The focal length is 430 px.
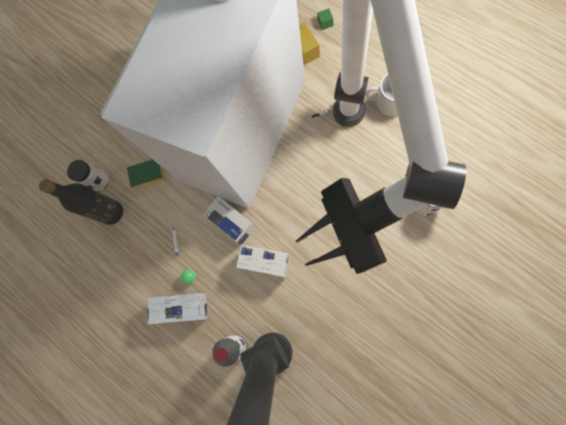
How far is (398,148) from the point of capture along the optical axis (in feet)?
3.965

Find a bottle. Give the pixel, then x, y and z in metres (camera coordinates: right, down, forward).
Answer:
(228, 350), at (-0.128, 0.326, 1.010)

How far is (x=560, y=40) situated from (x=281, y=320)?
44.29 inches

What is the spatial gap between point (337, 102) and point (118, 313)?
86.0 centimetres

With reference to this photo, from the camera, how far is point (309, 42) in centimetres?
123.6

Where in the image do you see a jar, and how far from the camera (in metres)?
(88, 175), 1.177 metres

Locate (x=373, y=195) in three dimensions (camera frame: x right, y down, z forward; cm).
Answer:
(14.6, -2.7, 68.4)

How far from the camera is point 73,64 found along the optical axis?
138.1cm

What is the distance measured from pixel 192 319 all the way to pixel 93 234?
16.36 inches

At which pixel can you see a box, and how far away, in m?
(229, 220), 1.143 m

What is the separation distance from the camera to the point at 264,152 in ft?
3.761

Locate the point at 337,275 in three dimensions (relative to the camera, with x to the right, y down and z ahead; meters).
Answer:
(0.149, 0.170, 1.154)

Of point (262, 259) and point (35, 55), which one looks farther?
point (35, 55)

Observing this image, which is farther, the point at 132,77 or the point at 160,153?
the point at 160,153

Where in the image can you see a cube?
(325,19)

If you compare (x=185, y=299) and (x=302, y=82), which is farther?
(x=302, y=82)

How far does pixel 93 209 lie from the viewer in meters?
1.113

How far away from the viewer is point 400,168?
47.09 inches

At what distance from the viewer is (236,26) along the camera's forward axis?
83.4cm

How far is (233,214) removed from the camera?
114.5 cm

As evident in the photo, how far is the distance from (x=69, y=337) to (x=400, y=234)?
966 millimetres
